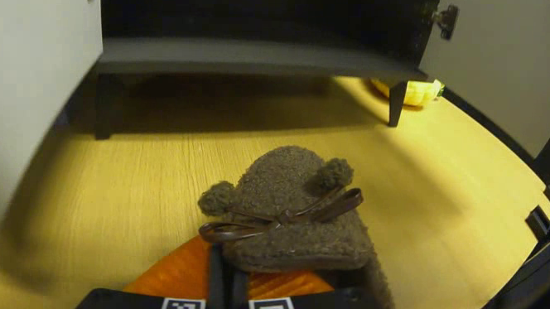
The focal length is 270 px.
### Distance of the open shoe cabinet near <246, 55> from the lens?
approx. 26.1 centimeters

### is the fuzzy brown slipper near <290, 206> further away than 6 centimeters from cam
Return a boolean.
true

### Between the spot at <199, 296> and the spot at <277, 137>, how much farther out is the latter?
approx. 27.2 centimeters

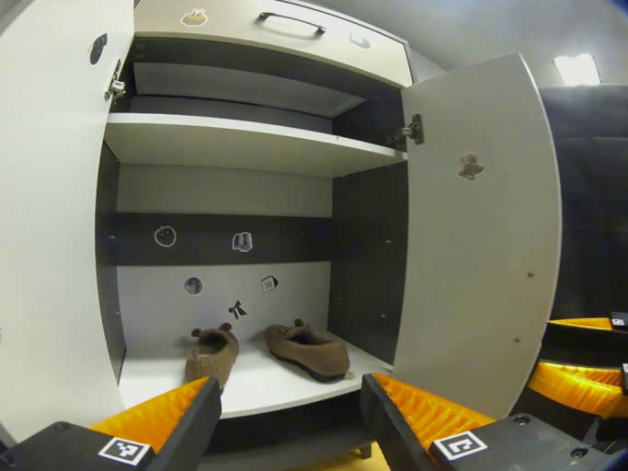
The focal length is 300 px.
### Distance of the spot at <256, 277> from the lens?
approx. 64.7 centimeters

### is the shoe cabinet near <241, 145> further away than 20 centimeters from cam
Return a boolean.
true

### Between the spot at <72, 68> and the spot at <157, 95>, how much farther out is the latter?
approx. 39.6 centimeters

